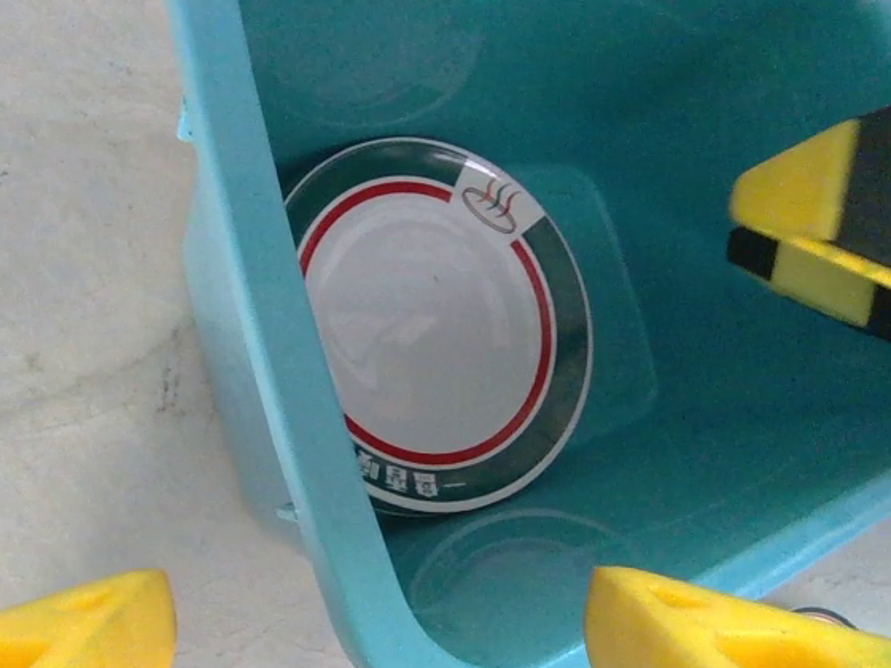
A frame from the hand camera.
Prompt: Which way must the camera pan, left or right, for the plastic bin @ (727, 455) to arrive at the middle of the frame?
Response: right

Prompt: Suppose two grippers wait at opposite side edges of the image. Which one, left or right, has the longer reach to the plastic bin @ (727, 455)?
Response: left

